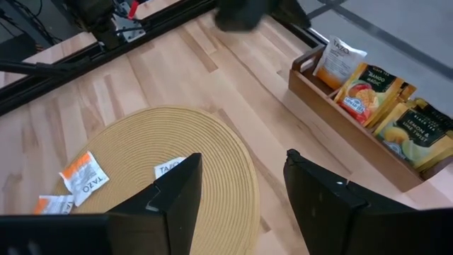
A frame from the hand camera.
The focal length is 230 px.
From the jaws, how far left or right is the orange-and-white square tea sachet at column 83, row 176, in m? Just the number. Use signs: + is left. 0.261
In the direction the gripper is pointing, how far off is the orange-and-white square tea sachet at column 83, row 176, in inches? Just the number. 9.8
